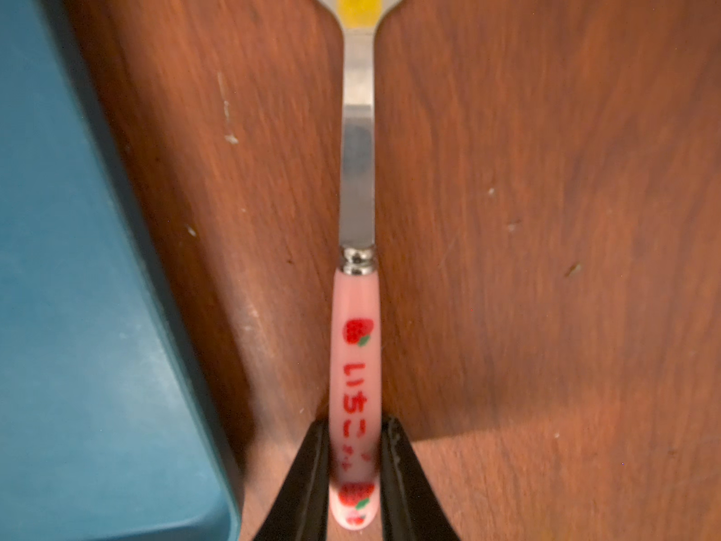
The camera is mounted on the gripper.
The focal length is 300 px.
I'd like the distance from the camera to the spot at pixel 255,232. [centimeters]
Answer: Roughly 7.1 centimeters from the viewpoint.
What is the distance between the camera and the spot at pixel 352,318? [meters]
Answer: Approximately 0.071 meters.
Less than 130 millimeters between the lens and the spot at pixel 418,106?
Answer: yep
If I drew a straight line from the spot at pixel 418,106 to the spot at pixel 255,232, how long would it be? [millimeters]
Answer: Roughly 44 millimeters in a straight line.
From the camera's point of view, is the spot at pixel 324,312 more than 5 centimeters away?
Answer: yep
